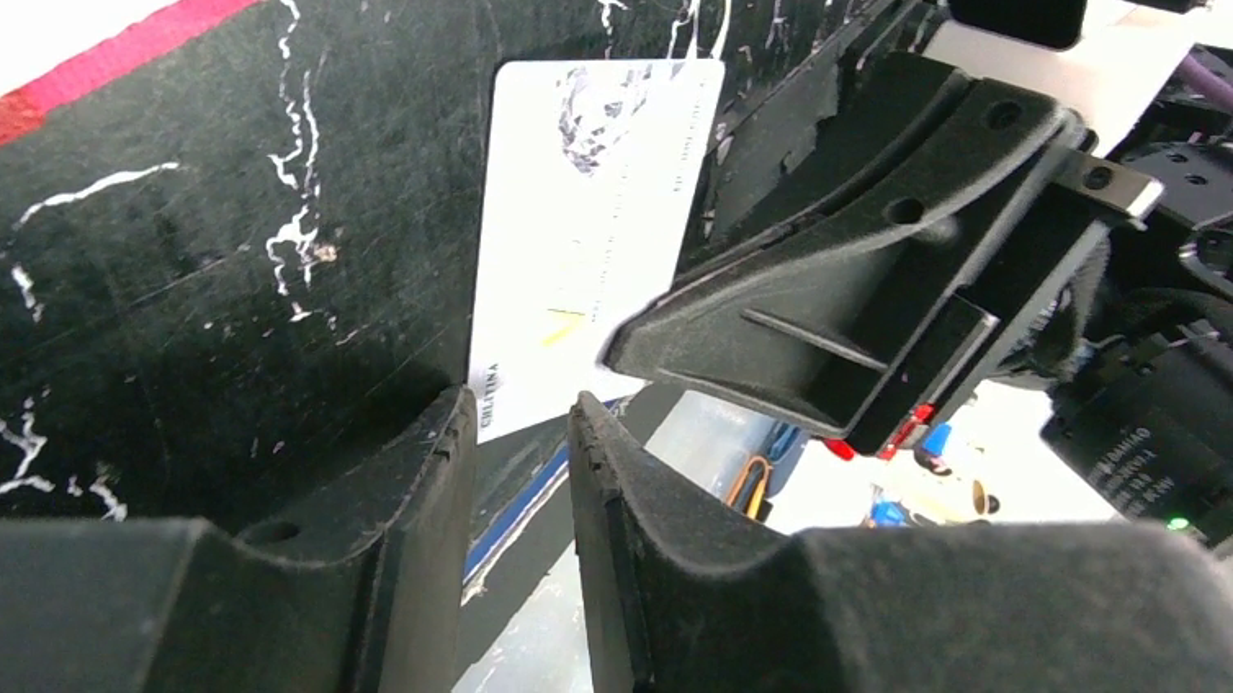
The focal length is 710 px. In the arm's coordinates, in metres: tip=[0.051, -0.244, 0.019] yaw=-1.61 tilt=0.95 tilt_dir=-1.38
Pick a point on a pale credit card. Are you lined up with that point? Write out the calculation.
Pale credit card: at (599, 121)
Where the gripper would land if lowered vertically: (483, 374)
Error right in the image ≈ 0.035 m
Error up in the image ≈ 0.047 m
Image right, in the arm's axes = (cos(yaw), sin(yaw)) = (cos(-1.61), sin(-1.61)) = (-0.039, -0.999)
Image up, in the arm's axes = (-sin(yaw), cos(yaw)) = (0.999, -0.039)
Move = error right × image right + error up × image up = 0.035 × (-0.039, -0.999) + 0.047 × (0.999, -0.039) = (0.046, -0.037) m
Goal = tip + move = (0.051, -0.244) + (0.046, -0.037) = (0.097, -0.281) m
Length of the move = √(0.046² + (-0.037)²) = 0.059 m
Lined up (within 0.02 m)? 0.059 ≥ 0.02, so no
